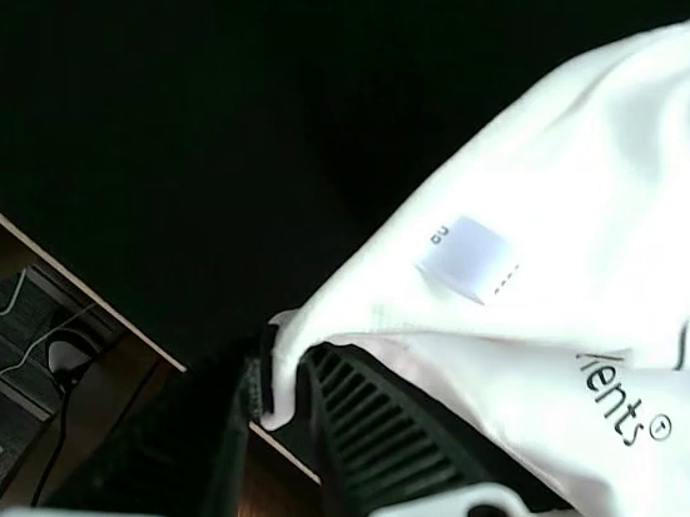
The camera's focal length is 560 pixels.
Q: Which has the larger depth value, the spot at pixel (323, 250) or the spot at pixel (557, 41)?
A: spot at pixel (323, 250)
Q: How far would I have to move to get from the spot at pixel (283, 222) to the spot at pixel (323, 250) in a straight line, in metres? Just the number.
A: 0.018
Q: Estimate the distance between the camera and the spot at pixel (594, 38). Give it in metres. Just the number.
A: 0.174
